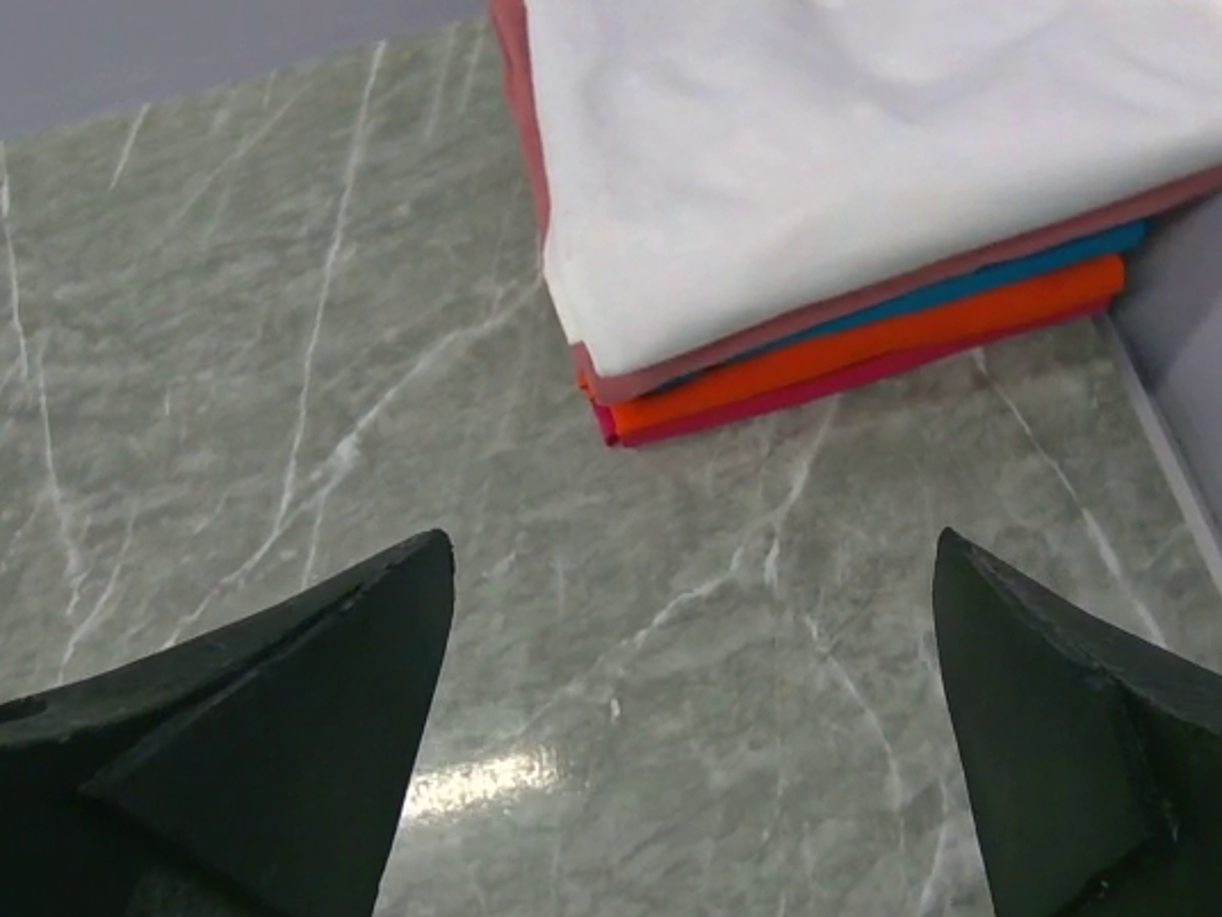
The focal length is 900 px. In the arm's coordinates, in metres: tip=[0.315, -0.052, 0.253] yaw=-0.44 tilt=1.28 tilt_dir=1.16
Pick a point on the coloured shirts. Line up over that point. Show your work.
Coloured shirts: at (885, 345)
Going straight down, the gripper lands at: (777, 724)
Error right in the image ≈ 0.052 m
Error up in the image ≈ 0.154 m
Image right, in the arm's axes = (cos(yaw), sin(yaw)) = (cos(-0.44), sin(-0.44)) = (0.905, -0.426)
Image up, in the arm's axes = (-sin(yaw), cos(yaw)) = (0.426, 0.905)
Move = error right * image right + error up * image up = 0.052 * (0.905, -0.426) + 0.154 * (0.426, 0.905) = (0.113, 0.117) m
Goal = tip + move = (0.315, -0.052) + (0.113, 0.117) = (0.428, 0.065) m
Distance to move = sqrt(0.113^2 + 0.117^2) = 0.163 m
Lined up to begin with (within 0.02 m)? 0.163 >= 0.02, so no
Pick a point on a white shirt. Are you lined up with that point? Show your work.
White shirt: at (885, 110)
Going straight down, the gripper lands at: (777, 724)
Error right in the image ≈ 0.051 m
Error up in the image ≈ 0.201 m
Image right, in the arm's axes = (cos(yaw), sin(yaw)) = (cos(-0.44), sin(-0.44)) = (0.905, -0.426)
Image up, in the arm's axes = (-sin(yaw), cos(yaw)) = (0.426, 0.905)
Move = error right * image right + error up * image up = 0.051 * (0.905, -0.426) + 0.201 * (0.426, 0.905) = (0.132, 0.160) m
Goal = tip + move = (0.315, -0.052) + (0.132, 0.160) = (0.447, 0.108) m
Distance to move = sqrt(0.132^2 + 0.160^2) = 0.207 m
Lined up (within 0.02 m)? 0.207 >= 0.02, so no
